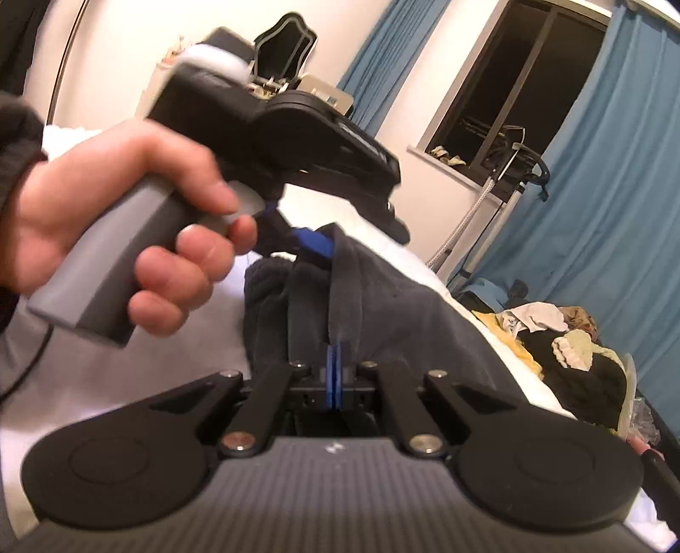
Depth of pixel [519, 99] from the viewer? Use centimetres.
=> 131.6 centimetres
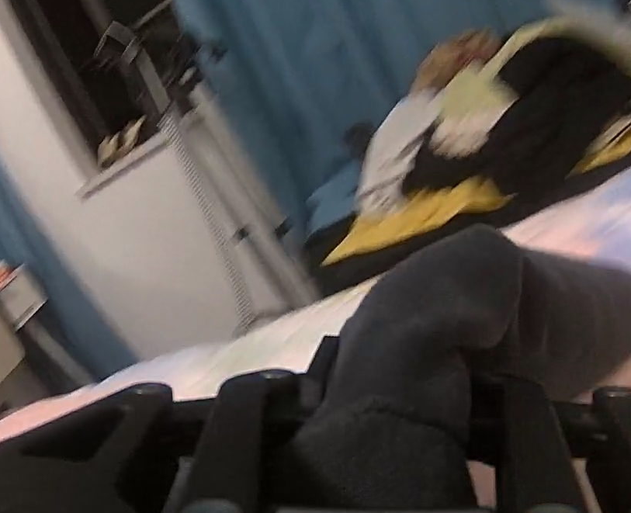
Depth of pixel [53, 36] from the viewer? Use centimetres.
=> 176.6 centimetres
